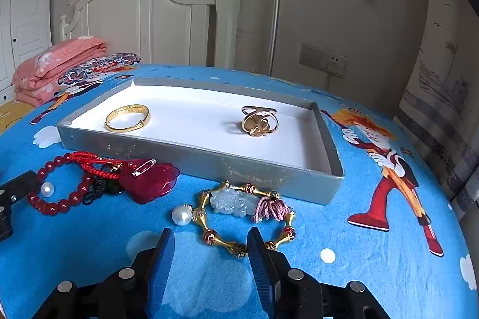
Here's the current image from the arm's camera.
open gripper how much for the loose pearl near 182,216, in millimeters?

15 millimeters

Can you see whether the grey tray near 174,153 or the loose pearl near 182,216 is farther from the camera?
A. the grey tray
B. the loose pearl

A

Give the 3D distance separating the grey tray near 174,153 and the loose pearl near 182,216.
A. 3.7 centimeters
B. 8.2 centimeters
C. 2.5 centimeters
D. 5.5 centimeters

D

